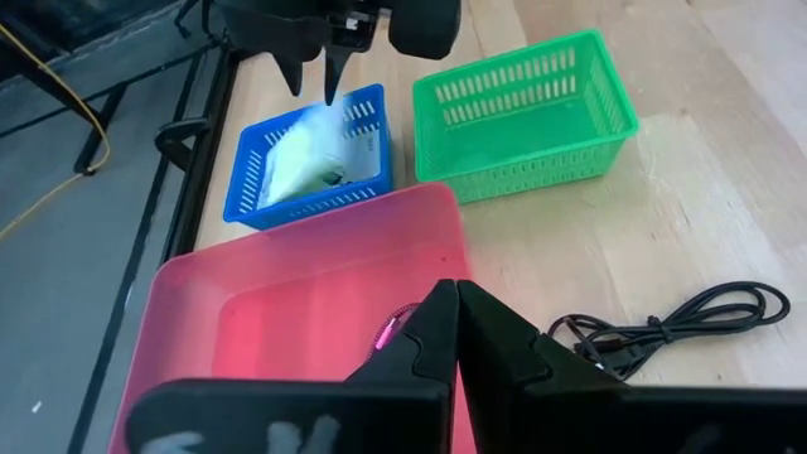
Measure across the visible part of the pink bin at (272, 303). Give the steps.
Real span ≈ 26.3 cm
Edges: (133, 361), (464, 250)
Span in pixels = √((464 - 133)² + (361 - 250)²) = 349 px
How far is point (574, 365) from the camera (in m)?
0.063
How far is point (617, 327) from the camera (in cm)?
24.8
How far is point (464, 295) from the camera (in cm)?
9.5
